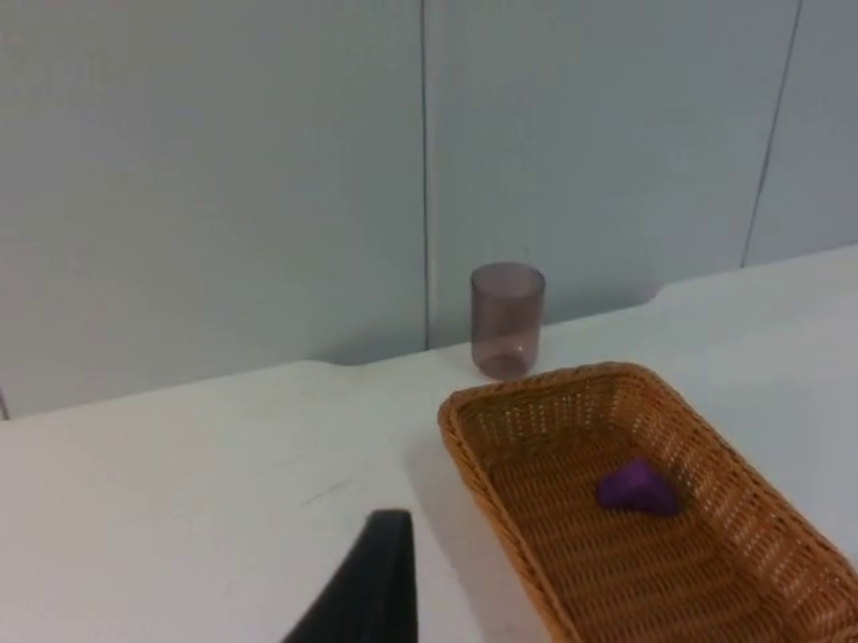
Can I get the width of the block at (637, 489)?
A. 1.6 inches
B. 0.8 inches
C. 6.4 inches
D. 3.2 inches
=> A
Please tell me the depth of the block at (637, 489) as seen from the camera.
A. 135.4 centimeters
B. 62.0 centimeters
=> B
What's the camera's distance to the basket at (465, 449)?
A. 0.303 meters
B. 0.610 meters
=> B
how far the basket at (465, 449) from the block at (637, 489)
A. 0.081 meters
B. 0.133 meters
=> B
